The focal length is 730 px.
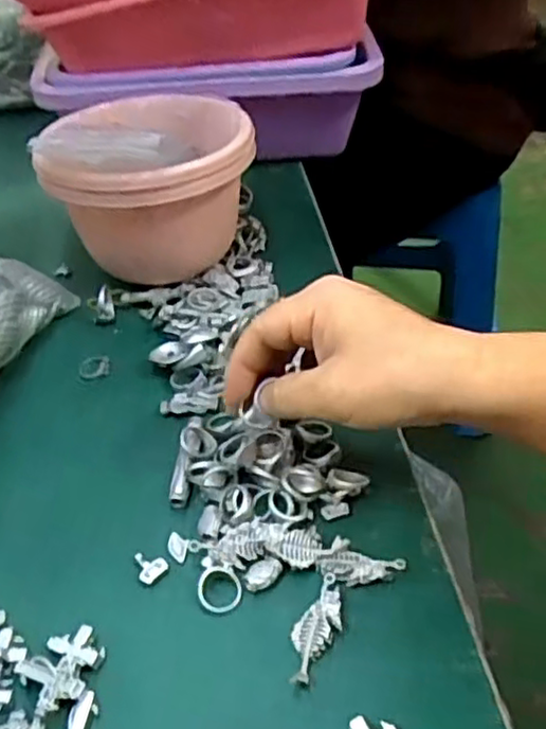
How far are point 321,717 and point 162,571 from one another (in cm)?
10.6

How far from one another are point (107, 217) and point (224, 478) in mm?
202

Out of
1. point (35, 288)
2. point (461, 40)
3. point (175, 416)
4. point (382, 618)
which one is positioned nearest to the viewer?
point (382, 618)

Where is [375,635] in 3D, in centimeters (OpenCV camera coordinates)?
(4.7, 12.5, 32.9)

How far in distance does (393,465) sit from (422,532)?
0.046 metres

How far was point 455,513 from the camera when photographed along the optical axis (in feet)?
2.652

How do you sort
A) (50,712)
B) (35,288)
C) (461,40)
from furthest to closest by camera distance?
(461,40)
(35,288)
(50,712)

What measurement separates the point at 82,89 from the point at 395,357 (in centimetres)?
42.8

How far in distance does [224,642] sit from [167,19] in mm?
484

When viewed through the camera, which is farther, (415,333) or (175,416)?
(175,416)

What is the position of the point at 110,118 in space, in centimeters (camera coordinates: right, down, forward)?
(-12.5, -18.9, 57.0)

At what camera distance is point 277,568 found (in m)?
0.351

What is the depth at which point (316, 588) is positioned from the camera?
1.130 ft

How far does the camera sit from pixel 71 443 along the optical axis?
429mm

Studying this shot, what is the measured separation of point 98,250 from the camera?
1.748 ft

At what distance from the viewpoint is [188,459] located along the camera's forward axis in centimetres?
40.0

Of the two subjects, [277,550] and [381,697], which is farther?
[277,550]

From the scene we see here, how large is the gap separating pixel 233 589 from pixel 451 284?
1.433 m

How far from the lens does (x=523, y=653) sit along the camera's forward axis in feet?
3.362

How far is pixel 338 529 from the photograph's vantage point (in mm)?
371

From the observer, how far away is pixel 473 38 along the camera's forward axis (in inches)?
43.10

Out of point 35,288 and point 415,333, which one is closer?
point 415,333

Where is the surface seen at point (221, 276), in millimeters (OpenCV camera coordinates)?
(-38, -65, 542)
